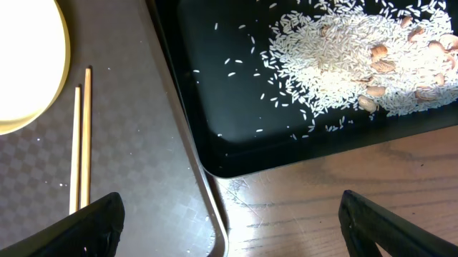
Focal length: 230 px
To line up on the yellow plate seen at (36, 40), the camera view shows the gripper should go up.
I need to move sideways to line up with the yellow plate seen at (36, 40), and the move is 7.7 in left.
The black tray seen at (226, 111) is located 6.0 in from the end effector's fingertips.
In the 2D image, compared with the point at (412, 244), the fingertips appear higher.
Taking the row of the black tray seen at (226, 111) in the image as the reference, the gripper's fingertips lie below it.
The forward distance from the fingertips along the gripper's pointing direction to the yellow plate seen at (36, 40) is 6.9 in.
